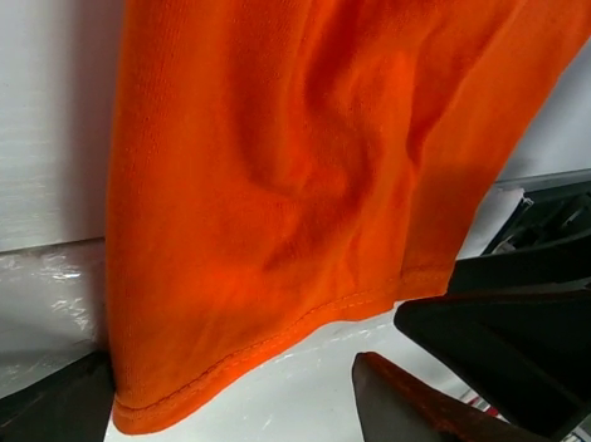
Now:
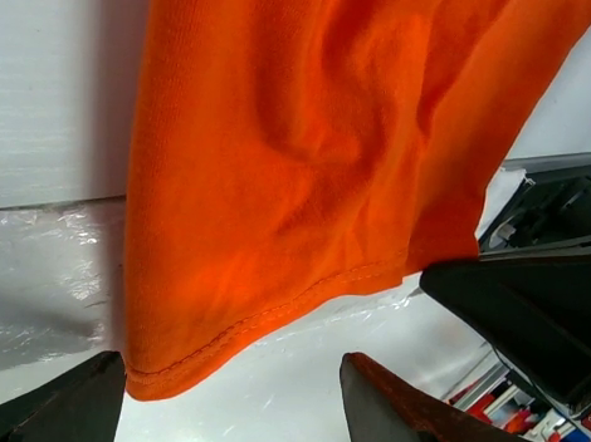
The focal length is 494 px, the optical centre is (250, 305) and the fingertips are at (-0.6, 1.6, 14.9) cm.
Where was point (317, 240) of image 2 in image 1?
[307, 272]
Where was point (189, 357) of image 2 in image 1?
[177, 392]
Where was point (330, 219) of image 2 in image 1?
[319, 250]
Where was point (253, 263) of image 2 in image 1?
[241, 297]
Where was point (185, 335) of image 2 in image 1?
[172, 371]
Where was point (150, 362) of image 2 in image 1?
[136, 399]
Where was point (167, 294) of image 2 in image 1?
[152, 329]
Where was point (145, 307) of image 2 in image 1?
[129, 343]
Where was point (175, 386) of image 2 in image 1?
[163, 420]
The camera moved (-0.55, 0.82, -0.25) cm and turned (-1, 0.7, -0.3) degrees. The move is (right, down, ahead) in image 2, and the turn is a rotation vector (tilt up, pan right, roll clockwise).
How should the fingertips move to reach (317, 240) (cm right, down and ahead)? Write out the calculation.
Same point in image 1: (307, 272)
Lens distortion: small
Corrected for the turn = (307, 272) rotated by (1, -0.7, 0.3) degrees = (301, 264)
Disparity in y = 264 - 240 = 24 px
Pixels from centre = 264 - 305 = -41 px
Depth = (focal length * move down - pixels from centre * move ahead) / disparity = (494 * 0.82 - (-41) * (-0.25)) / 24 = (405.08 - 10.25) / 24 = 394.83 / 24 = 16.5 cm
Right of the camera = (x - centre x) * depth / focal length = (317 - 250) * 16.5 / 494 = 2.2 cm
Down from the camera = (y - centre y) * depth / focal length = (240 - 305) * 16.5 / 494 = -2.2 cm
Offset = (right, down, depth) - fingertips = (2.2, -2.2, 16.5) - (-0.6, 1.6, 14.9) = (2.8, -3.8, 1.6) cm
Between the fingers? no
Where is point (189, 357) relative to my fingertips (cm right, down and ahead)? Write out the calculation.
Same point in image 1: (177, 392)
Lens distortion: small
Corrected for the turn = (177, 392) rotated by (1, -0.7, 0.3) degrees = (171, 383)
Disparity in y = 383 - 357 = 26 px
Pixels from centre = 383 - 305 = 78 px
Depth = (focal length * move down - pixels from centre * move ahead) / disparity = (494 * 0.82 - 78 * (-0.25)) / 26 = (405.08 - (-19.5)) / 26 = 424.58 / 26 = 16.3 cm
Right of the camera = (x - centre x) * depth / focal length = (189 - 250) * 16.3 / 494 = -2.0 cm
Down from the camera = (y - centre y) * depth / focal length = (357 - 305) * 16.3 / 494 = 1.7 cm
Offset = (right, down, depth) - fingertips = (-2.0, 1.7, 16.3) - (-0.6, 1.6, 14.9) = (-1.4, 0.1, 1.4) cm
Between the fingers? maybe
